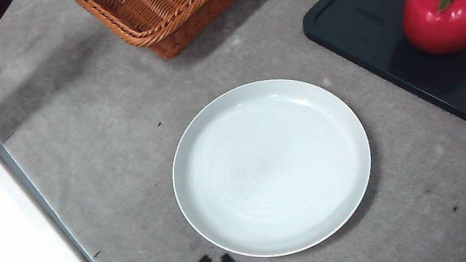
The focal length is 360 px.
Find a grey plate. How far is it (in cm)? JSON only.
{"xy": [273, 164], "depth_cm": 35.5}
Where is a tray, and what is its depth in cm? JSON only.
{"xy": [369, 27], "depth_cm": 39.0}
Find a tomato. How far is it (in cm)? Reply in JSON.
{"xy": [434, 18], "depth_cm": 31.7}
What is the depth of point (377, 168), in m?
0.33
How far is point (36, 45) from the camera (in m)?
0.54
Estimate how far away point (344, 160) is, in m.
0.34
